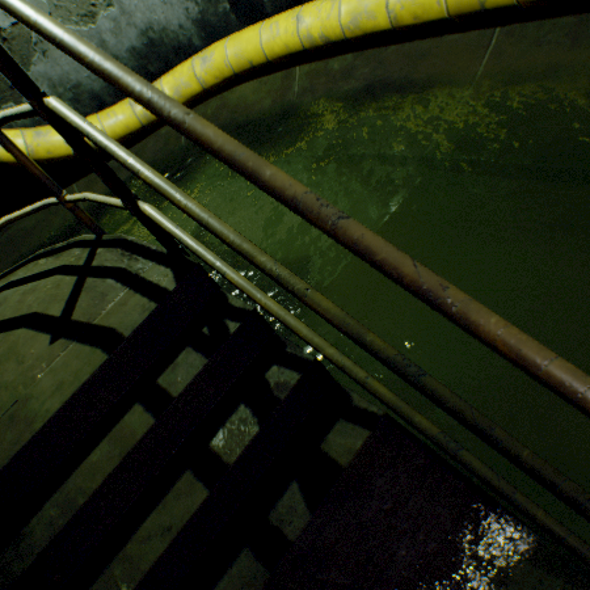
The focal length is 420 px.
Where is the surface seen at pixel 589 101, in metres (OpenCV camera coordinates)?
(1.68, -1.12, 2.45)

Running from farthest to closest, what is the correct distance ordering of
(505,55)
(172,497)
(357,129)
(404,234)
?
(357,129), (505,55), (404,234), (172,497)

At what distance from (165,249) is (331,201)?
67.3 inches

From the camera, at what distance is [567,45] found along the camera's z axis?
2660mm

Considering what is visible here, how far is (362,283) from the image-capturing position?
102 inches

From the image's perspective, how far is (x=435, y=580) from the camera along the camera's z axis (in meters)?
1.35

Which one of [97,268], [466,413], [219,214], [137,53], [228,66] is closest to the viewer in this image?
[466,413]

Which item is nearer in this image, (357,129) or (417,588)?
(417,588)

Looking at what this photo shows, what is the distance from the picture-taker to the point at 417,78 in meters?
3.35

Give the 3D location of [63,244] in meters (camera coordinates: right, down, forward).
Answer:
(-1.41, -0.31, 2.47)

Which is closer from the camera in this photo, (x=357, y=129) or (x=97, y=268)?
(x=97, y=268)

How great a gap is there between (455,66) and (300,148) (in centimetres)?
135

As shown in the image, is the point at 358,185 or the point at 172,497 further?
the point at 358,185

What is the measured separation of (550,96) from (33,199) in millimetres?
5655

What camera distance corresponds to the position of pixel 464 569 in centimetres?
136

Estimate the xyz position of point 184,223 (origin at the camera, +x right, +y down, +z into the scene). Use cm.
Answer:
(-112, -72, 410)

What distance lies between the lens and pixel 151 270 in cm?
180

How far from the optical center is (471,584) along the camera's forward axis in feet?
4.42

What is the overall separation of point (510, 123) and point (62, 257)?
2.85 m

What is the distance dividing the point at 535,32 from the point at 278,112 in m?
2.30

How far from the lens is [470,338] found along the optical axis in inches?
81.3

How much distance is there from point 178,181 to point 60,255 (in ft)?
7.62

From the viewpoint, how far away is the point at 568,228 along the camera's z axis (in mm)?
2199
